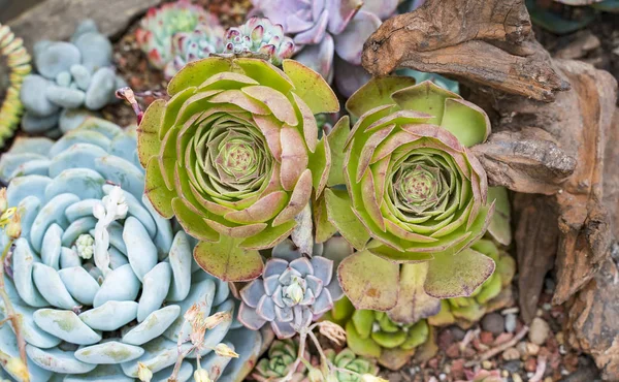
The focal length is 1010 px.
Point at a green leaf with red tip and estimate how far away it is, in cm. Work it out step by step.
Location: (457, 274)
Edge pixels: (424, 285), (493, 261)
Span in the image = √((493 − 424)² + (285 − 261)²) = 73 px
Actual span ≈ 4.3 cm
Distance = focal length × actual span ÷ span in the image = 1010 × 4.3 ÷ 73 = 59.5 cm
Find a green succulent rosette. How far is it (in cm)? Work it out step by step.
Location: (410, 194)
Edge pixels: (408, 78), (410, 320)
Span in the image = √((410 − 408)² + (320 − 78)²) = 242 px
Actual span ≈ 13.9 cm
Distance = focal length × actual span ÷ span in the image = 1010 × 13.9 ÷ 242 = 58.0 cm
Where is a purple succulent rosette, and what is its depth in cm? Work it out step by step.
Location: (293, 288)
Edge pixels: (246, 325), (349, 246)
Span in the image = √((349 − 246)² + (325 − 246)²) = 130 px
Actual span ≈ 8.0 cm
Distance = focal length × actual span ÷ span in the image = 1010 × 8.0 ÷ 130 = 62.2 cm
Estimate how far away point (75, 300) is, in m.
0.603
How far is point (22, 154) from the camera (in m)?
0.685
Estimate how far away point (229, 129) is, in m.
0.574
